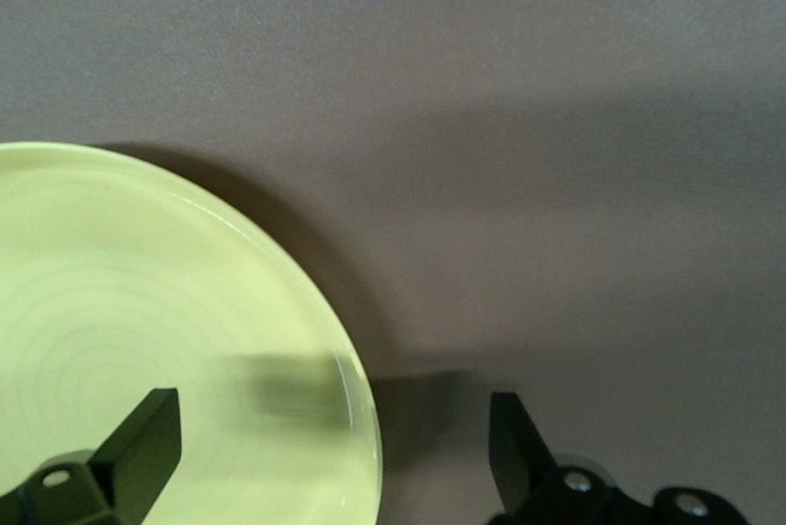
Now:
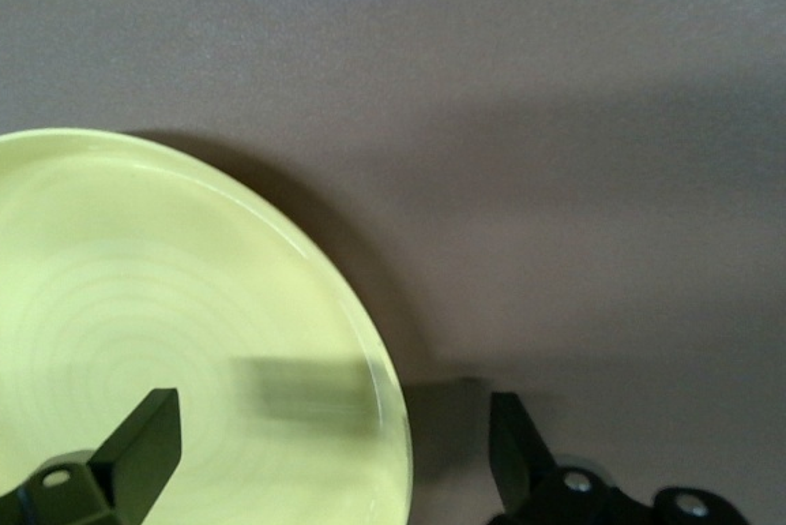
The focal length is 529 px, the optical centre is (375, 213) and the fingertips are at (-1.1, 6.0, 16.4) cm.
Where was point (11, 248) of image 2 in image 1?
out of view
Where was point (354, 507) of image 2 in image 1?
[327, 502]
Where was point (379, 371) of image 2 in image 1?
[347, 367]
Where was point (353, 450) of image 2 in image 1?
[324, 444]
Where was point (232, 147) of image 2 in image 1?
[205, 160]
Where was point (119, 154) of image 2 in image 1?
[91, 167]
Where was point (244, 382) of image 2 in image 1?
[216, 384]
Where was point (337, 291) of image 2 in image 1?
[305, 293]
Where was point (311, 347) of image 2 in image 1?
[281, 347]
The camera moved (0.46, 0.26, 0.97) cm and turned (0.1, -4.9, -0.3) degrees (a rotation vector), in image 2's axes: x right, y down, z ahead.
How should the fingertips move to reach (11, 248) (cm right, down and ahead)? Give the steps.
Same point in image 1: out of view, so can't triangulate
Depth by eye ≈ 16.7 cm
Right of the camera = (x − centre x) × depth ÷ focal length = (11 − 375) × 16.7 ÷ 529 = -11.5 cm
Down from the camera = (y − centre y) × depth ÷ focal length = (248 − 213) × 16.7 ÷ 529 = 1.1 cm
From the fingertips = (right, down, depth) − fingertips = (-11.5, 1.1, 16.7) − (-1.1, 6.0, 16.4) = (-10.4, -4.9, 0.3) cm
Would closing now pinch that exact spot? no
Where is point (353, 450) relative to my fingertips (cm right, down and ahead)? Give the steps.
Same point in image 1: (324, 444)
Lens distortion: small
Without the rotation = (324, 444) rotated by (-0.1, 4.9, 0.3) degrees = (368, 444)
Disparity in x = 368 − 353 = 15 px
Pixels from centre = 368 − 375 = -7 px
Depth = (focal length × move right − pixels from centre × move ahead) ÷ disparity = (529 × 0.46 − (-7) × 0.97) ÷ 15 = (243.34 − (-6.79)) ÷ 15 = 250.13 ÷ 15 = 16.7 cm
Right of the camera = (x − centre x) × depth ÷ focal length = (353 − 375) × 16.7 ÷ 529 = -0.7 cm
Down from the camera = (y − centre y) × depth ÷ focal length = (450 − 213) × 16.7 ÷ 529 = 7.5 cm
From the fingertips = (right, down, depth) − fingertips = (-0.7, 7.5, 16.7) − (-1.1, 6.0, 16.4) = (0.4, 1.5, 0.3) cm
Would closing now pinch that exact spot? maybe
